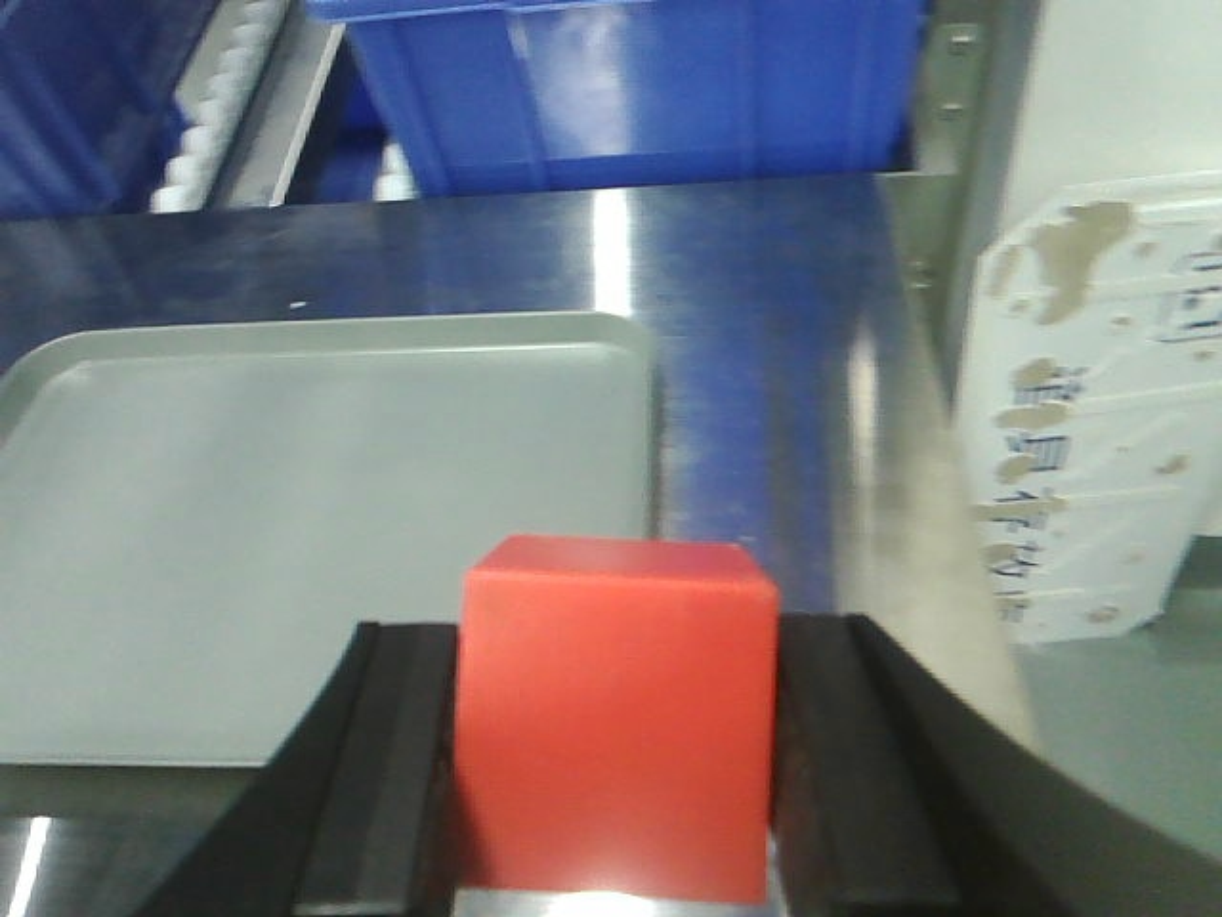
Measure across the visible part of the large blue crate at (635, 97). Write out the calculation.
Physical span ≈ 31.3 cm
Edges: (375, 97), (907, 97)
Apparent span = 907 − 375 = 532 px
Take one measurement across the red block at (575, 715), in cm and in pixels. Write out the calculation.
Physical span ≈ 3.2 cm
Edges: (458, 710), (772, 725)
Apparent span = √((772 − 458)² + (725 − 710)²) = 314 px
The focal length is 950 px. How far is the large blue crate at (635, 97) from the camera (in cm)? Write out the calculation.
Distance from the camera = focal length × physical span ÷ apparent span = 950 × 31.3 ÷ 532 = 55.9 cm
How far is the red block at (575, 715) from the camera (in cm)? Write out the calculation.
Distance from the camera = focal length × physical span ÷ apparent span = 950 × 3.2 ÷ 314 = 9.7 cm
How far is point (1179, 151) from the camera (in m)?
0.779
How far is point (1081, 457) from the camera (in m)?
0.981
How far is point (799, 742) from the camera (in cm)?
9.4
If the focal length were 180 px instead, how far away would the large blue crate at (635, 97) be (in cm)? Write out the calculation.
Distance from the camera = focal length × physical span ÷ apparent span = 180 × 31.3 ÷ 532 = 10.6 cm
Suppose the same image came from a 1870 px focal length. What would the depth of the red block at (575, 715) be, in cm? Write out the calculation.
Distance from the camera = focal length × physical span ÷ apparent span = 1870 × 3.2 ÷ 314 = 19.1 cm
